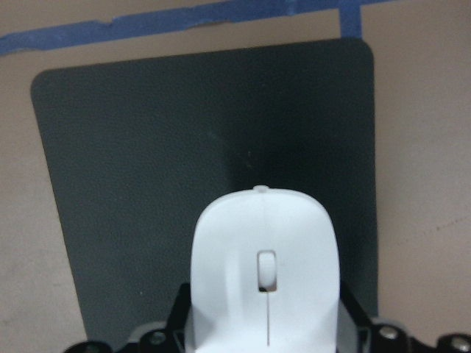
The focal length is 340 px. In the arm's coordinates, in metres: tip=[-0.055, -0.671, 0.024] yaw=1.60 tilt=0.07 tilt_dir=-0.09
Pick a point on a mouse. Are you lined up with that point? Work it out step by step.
Mouse: at (266, 283)
Spot straight below the gripper: (262, 301)
Error right in the image ≈ 0.000 m
Error up in the image ≈ 0.021 m
Image right, in the arm's axes = (cos(yaw), sin(yaw)) = (cos(1.60), sin(1.60)) = (-0.029, 1.000)
Image up, in the arm's axes = (-sin(yaw), cos(yaw)) = (-1.000, -0.029)
Move = error right × image right + error up × image up = 0.000 × (-0.029, 1.000) + 0.021 × (-1.000, -0.029) = (-0.021, -0.001) m
Goal = tip + move = (-0.055, -0.671) + (-0.021, -0.001) = (-0.076, -0.672) m
Length of the move = √((-0.021)² + (-0.001)²) = 0.021 m
Lined up (within 0.02 m)? 0.021 ≥ 0.02, so no
